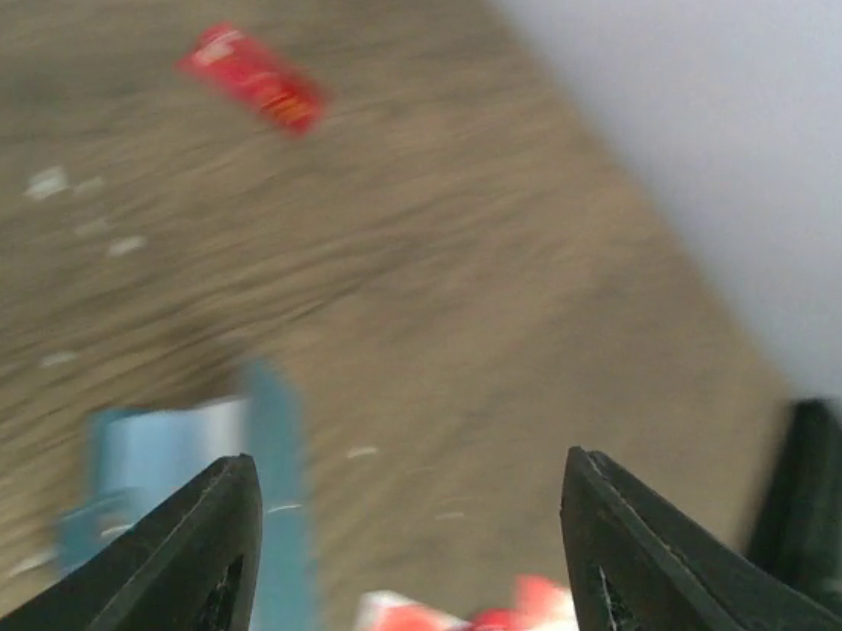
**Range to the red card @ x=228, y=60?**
375 mm.

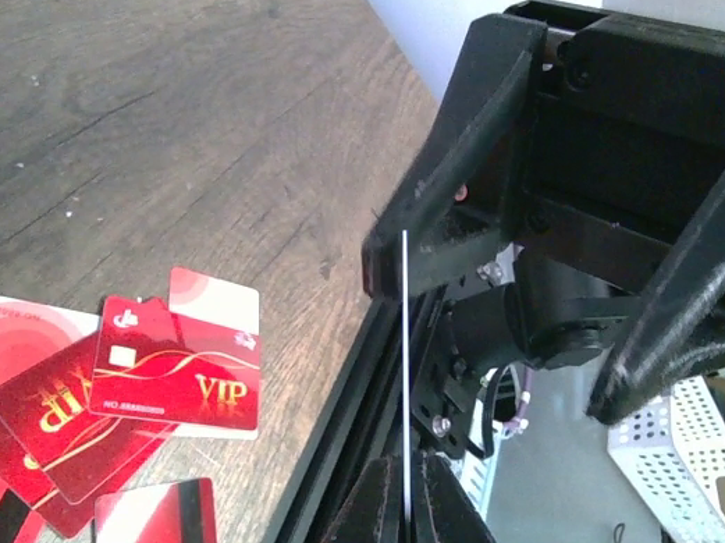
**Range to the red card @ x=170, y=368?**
262 mm.

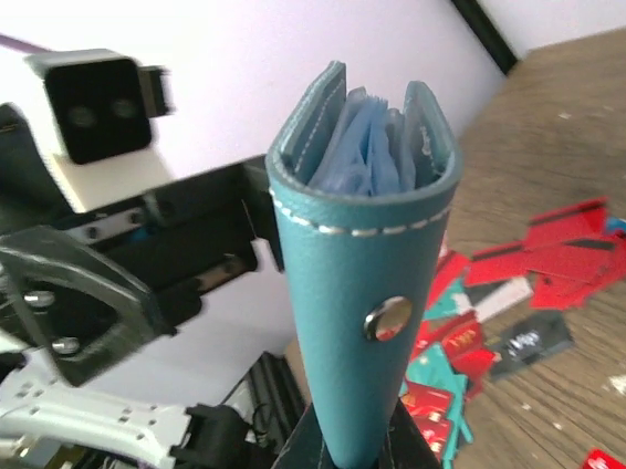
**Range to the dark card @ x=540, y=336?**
406 mm.

